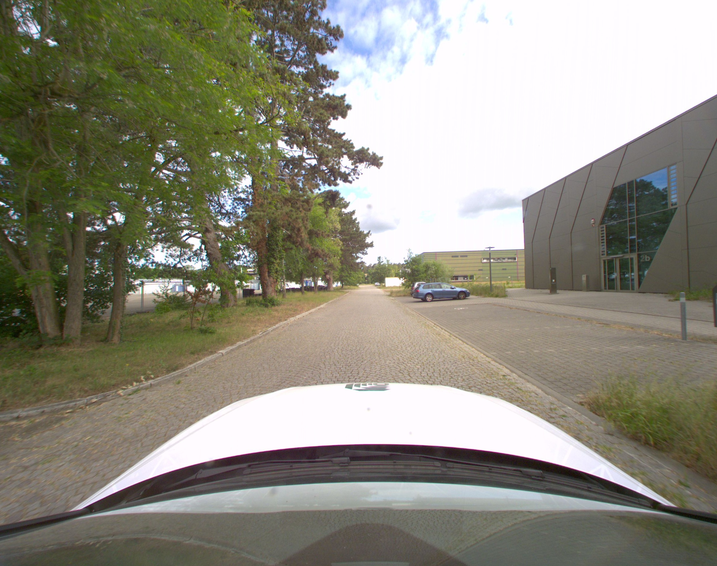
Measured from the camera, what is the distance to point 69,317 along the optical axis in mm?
6809

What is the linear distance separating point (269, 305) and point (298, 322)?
13.1 feet

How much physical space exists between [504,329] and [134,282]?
11.5m

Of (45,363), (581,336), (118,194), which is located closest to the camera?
(118,194)

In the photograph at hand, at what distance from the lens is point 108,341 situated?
676 centimetres

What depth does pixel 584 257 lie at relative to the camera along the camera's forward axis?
2173 cm

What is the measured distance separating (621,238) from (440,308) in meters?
41.6

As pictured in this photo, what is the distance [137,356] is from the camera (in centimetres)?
542

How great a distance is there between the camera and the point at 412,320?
11060mm

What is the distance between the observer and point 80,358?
529 cm

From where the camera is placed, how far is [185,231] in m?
5.72

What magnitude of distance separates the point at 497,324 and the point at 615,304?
7.59m

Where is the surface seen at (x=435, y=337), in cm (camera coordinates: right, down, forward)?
(204, 158, 761)

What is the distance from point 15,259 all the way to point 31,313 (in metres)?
1.64

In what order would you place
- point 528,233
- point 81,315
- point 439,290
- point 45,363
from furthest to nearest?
1. point 528,233
2. point 439,290
3. point 81,315
4. point 45,363

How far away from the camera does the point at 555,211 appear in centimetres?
2493

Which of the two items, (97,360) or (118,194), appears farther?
(97,360)

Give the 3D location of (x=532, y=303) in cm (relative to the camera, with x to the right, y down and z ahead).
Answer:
(951, 126, 1513)

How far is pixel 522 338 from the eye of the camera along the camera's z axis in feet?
23.5

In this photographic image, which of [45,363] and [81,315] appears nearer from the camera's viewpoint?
[45,363]

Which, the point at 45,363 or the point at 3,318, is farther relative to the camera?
the point at 3,318

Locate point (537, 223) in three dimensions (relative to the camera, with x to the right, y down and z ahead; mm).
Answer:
(17901, -5906, 27573)

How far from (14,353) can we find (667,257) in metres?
27.2
